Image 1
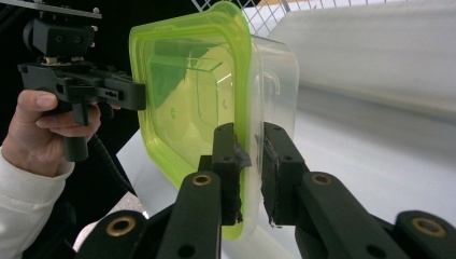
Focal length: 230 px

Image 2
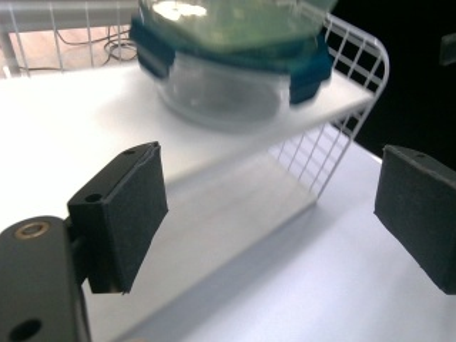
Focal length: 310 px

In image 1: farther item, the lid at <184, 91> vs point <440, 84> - Point <440, 84>
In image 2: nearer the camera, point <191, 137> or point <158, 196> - Point <158, 196>
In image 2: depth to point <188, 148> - 23 centimetres
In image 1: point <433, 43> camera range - 25 centimetres
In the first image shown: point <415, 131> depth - 22 centimetres
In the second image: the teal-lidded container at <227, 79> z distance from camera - 21 centimetres
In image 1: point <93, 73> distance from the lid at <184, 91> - 13 centimetres
